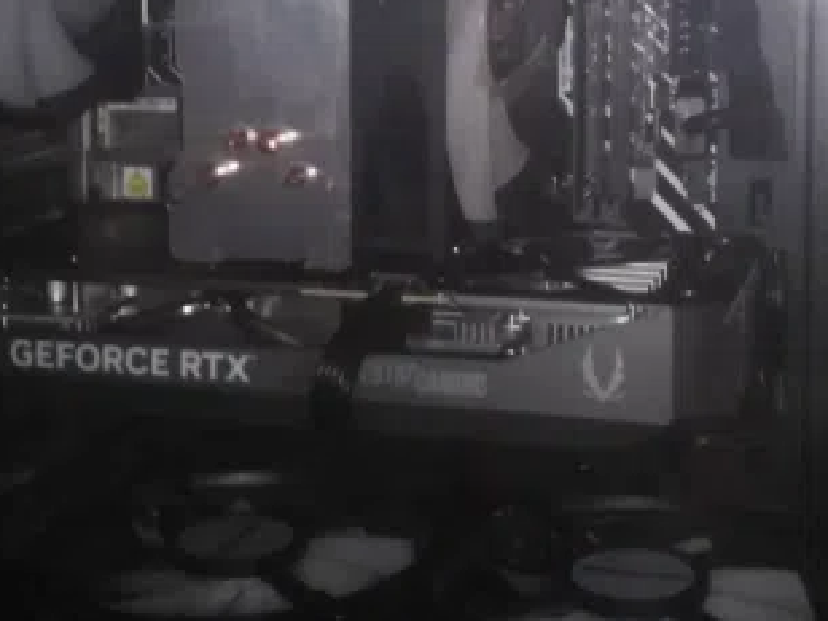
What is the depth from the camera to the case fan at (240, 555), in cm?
52.7
